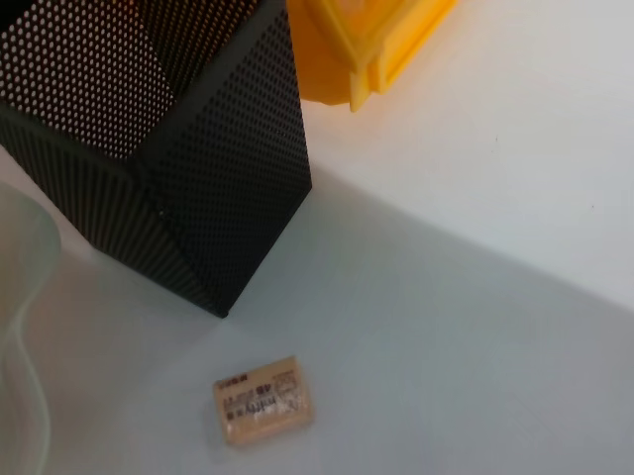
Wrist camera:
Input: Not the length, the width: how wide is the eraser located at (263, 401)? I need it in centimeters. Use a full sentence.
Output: For the eraser located at (263, 401), the width is 3.2 cm.
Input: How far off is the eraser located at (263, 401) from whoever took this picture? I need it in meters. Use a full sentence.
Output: The distance between the lens and the eraser located at (263, 401) is 0.213 m.
